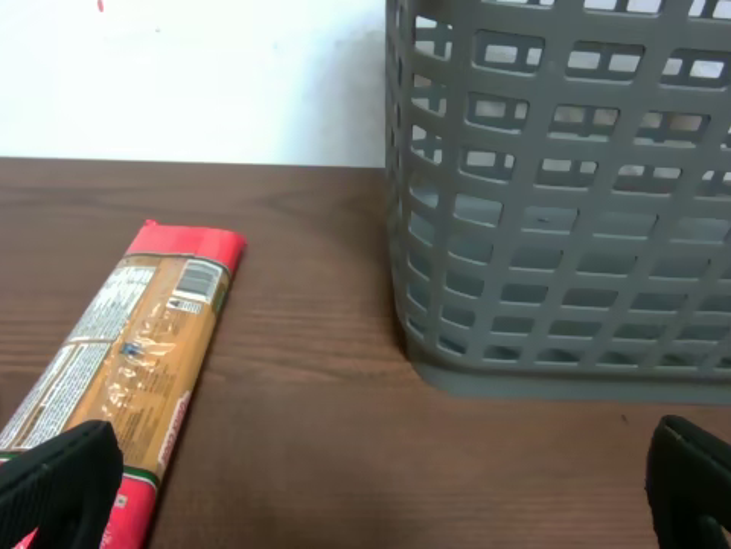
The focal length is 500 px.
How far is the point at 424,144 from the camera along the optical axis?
23.5 centimetres

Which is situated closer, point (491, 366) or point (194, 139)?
point (491, 366)

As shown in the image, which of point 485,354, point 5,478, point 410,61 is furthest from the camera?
point 485,354

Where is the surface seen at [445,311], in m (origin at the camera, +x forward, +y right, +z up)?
(0.285, 0.046, -0.021)

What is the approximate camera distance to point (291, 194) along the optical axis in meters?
0.541

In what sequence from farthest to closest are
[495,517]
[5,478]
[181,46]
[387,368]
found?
[181,46], [387,368], [495,517], [5,478]

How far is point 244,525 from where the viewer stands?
241 millimetres

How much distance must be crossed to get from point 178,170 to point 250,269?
22.5 centimetres

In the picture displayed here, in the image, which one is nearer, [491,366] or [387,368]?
[491,366]

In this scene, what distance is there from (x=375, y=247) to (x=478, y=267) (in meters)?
0.229

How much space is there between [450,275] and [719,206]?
0.121 metres

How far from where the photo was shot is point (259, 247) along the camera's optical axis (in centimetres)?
44.9

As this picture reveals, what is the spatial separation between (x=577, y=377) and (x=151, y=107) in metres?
0.514

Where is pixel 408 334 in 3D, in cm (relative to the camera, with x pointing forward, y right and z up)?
(31.6, 2.7, -3.8)

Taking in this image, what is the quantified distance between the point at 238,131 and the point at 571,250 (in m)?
0.453

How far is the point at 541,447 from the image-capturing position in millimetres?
295

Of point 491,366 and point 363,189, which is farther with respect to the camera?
point 363,189

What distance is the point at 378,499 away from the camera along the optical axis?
0.259 m

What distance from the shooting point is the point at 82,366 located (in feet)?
0.907

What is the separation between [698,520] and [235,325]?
316 millimetres

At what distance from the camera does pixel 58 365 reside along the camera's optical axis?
0.913ft

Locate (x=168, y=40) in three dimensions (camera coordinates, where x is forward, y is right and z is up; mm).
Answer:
(516, -209, 248)

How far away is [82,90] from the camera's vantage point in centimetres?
53.7
